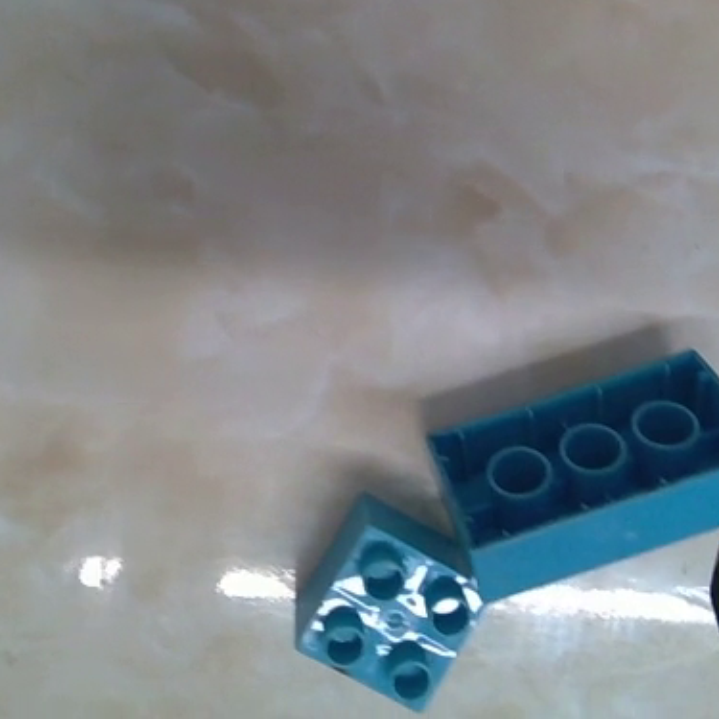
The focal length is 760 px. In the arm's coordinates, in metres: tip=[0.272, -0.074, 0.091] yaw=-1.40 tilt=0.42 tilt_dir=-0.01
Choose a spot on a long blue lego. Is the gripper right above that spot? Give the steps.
Long blue lego: at (637, 461)
Spot straight below the gripper: (313, 405)
Offset right in the picture ≈ 0.067 m
Offset up in the picture ≈ -0.008 m
Picture right, in the arm's axes = (cos(yaw), sin(yaw)) = (cos(-1.40), sin(-1.40)) = (0.170, -0.985)
Picture up, in the arm's axes = (-sin(yaw), cos(yaw)) = (0.985, 0.170)
Move = offset right · picture right + offset up · picture up = 0.067 · (0.170, -0.985) + (-0.008) · (0.985, 0.170) = (0.004, -0.067) m
Goal = tip + move = (0.272, -0.074) + (0.004, -0.067) = (0.276, -0.141) m
Length of the move = √(0.004² + (-0.067)²) = 0.067 m
Lined up (within 0.02 m)? 0.067 ≥ 0.02, so no
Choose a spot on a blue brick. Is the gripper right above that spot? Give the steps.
Blue brick: at (390, 604)
Spot straight below the gripper: (313, 405)
Offset right in the picture ≈ 0.016 m
Offset up in the picture ≈ -0.038 m
Picture right, in the arm's axes = (cos(yaw), sin(yaw)) = (cos(-1.40), sin(-1.40)) = (0.170, -0.985)
Picture up, in the arm's axes = (-sin(yaw), cos(yaw)) = (0.985, 0.170)
Move = offset right · picture right + offset up · picture up = 0.016 · (0.170, -0.985) + (-0.038) · (0.985, 0.170) = (-0.035, -0.022) m
Goal = tip + move = (0.272, -0.074) + (-0.035, -0.022) = (0.237, -0.096) m
Length of the move = √((-0.035)² + (-0.022)²) = 0.041 m
Lined up (within 0.02 m)? 0.041 ≥ 0.02, so no
